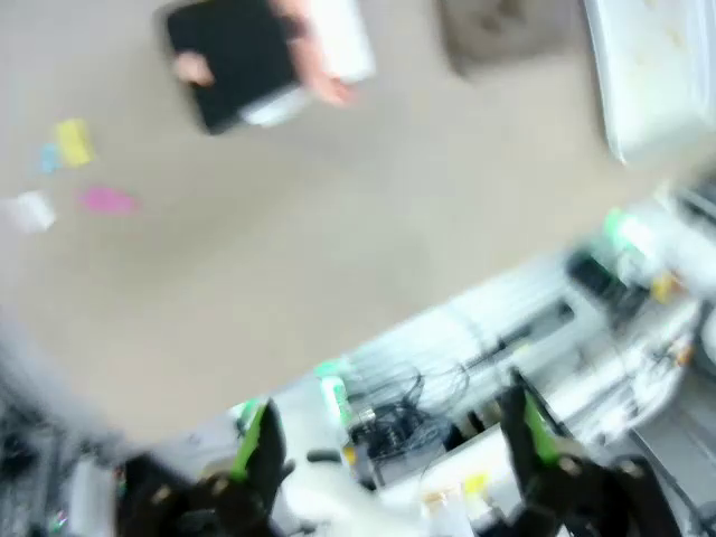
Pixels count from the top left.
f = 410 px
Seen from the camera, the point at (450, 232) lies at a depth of 47.0 cm.
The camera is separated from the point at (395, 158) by 40.1 cm.
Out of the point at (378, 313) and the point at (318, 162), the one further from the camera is the point at (378, 313).
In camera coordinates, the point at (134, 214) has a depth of 35.6 cm.
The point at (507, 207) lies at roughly 47.1 cm from the camera.
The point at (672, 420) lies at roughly 245.7 cm from the camera.
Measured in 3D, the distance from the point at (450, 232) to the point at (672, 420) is 339.6 cm.
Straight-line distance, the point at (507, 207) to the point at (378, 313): 20.7 cm.
